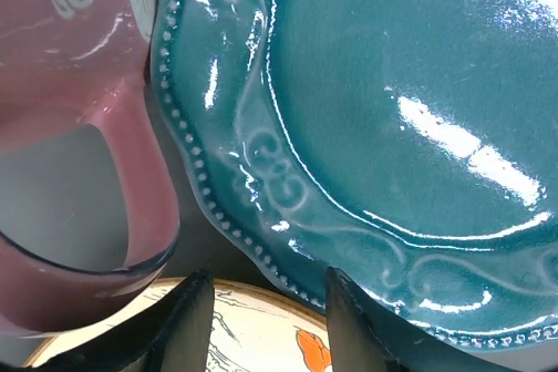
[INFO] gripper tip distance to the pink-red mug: 9.7 centimetres
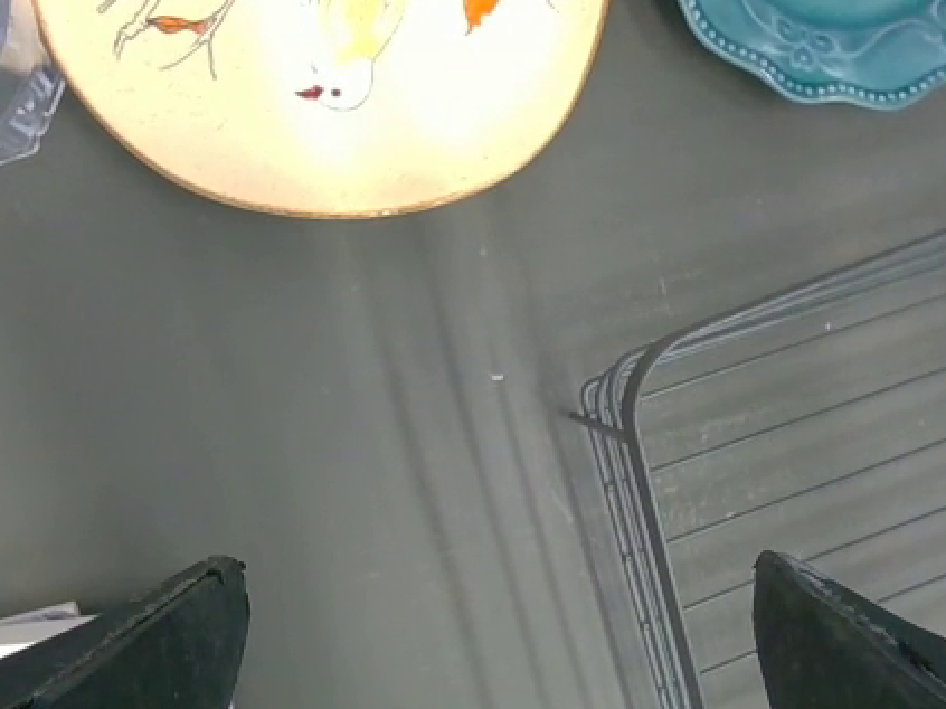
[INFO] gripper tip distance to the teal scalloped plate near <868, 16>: 32.2 centimetres
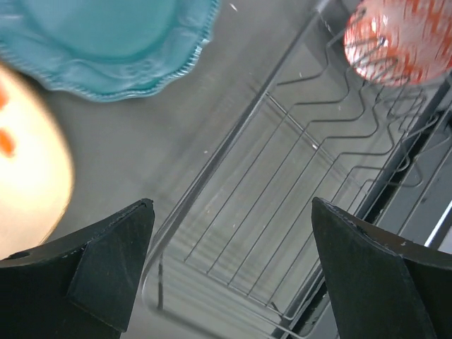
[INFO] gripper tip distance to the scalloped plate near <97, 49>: 19.5 centimetres
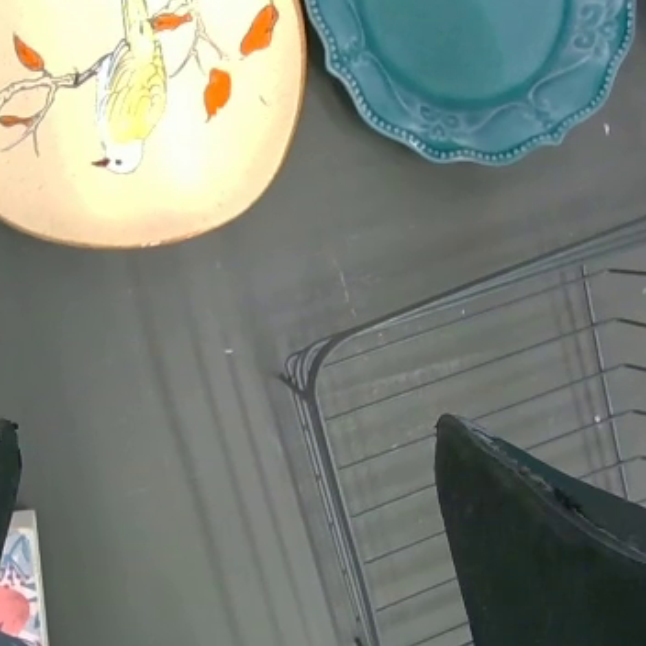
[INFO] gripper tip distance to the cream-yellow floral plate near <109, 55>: 29.1 centimetres
